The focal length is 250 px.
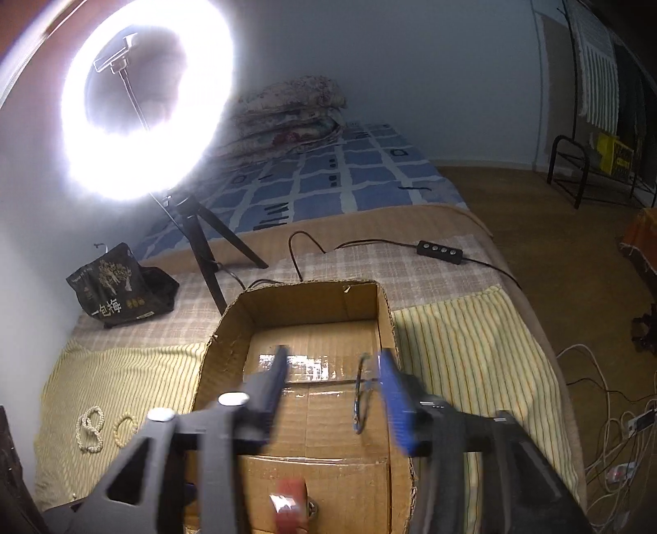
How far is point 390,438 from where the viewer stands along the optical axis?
0.194m

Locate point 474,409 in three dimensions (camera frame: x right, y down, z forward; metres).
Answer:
(0.139, 0.120, 0.194)

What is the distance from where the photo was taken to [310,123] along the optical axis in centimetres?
85.8

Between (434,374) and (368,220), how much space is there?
1.016 ft

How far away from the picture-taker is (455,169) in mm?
1374

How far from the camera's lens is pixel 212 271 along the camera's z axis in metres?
0.339

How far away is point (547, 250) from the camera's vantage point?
0.752 metres

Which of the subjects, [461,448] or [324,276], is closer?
[461,448]

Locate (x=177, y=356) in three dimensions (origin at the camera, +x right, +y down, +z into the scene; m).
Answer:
(-0.220, 0.101, 0.305)

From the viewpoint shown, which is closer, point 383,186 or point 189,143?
point 189,143

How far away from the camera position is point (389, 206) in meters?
0.505

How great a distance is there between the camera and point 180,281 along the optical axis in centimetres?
43.7

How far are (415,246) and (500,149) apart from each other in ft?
5.332

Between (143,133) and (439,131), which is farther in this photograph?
(439,131)

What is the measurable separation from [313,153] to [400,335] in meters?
0.863

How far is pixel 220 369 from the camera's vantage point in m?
0.236

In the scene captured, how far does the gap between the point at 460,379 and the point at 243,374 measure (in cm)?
23.6
